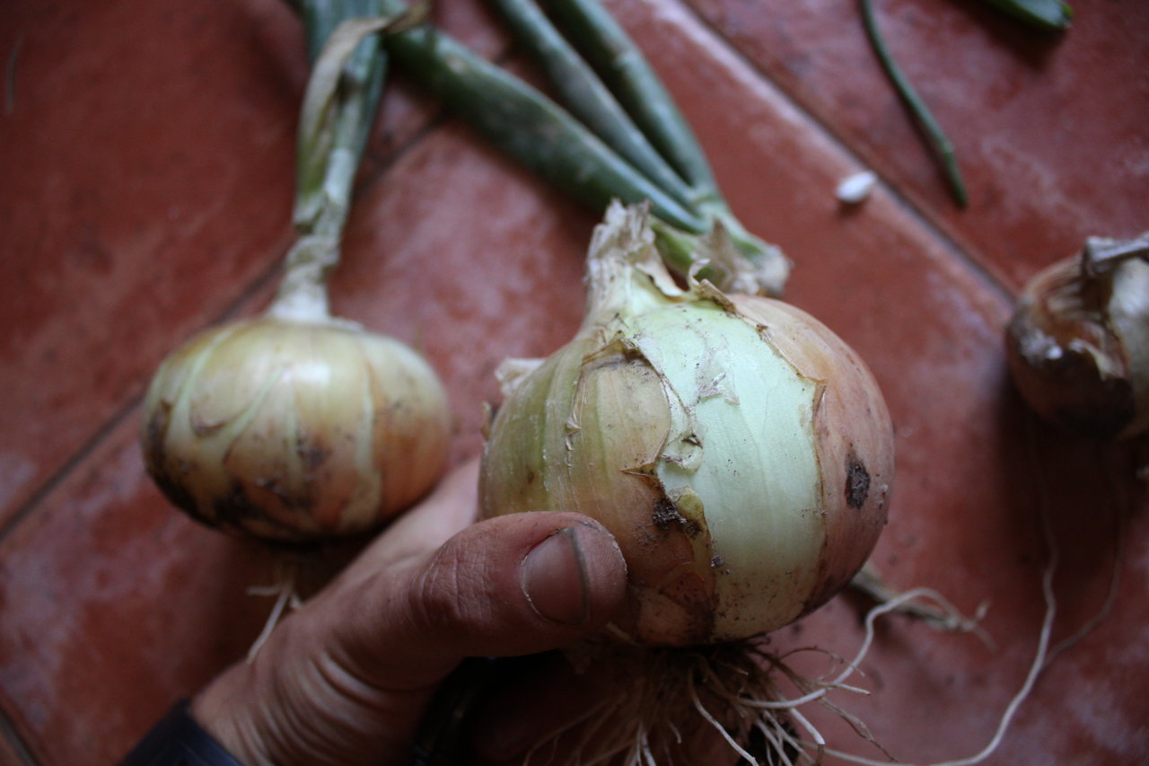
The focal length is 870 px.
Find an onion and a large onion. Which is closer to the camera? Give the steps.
Onion: pixel (302, 363), depth ≈ 28.5 cm
Large onion: pixel (697, 445), depth ≈ 19.8 cm
Compare the depths: 19.8 < 28.5
Answer: large onion
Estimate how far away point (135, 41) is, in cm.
40.8
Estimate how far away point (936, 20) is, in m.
0.377
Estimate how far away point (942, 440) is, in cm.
34.1
